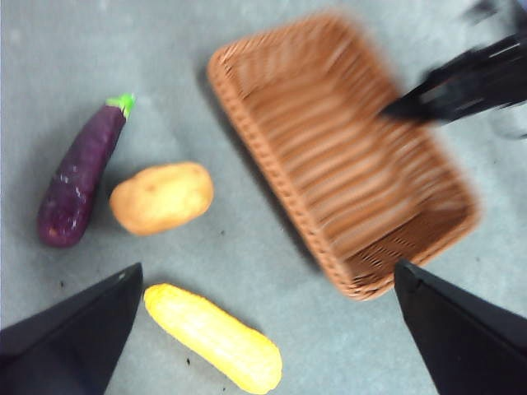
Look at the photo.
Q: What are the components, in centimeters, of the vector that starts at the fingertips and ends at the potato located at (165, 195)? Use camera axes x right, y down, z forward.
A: (-8.9, -2.9, 18.8)
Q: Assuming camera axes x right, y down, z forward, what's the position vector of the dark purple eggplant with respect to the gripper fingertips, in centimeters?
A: (-16.5, -2.0, 17.3)
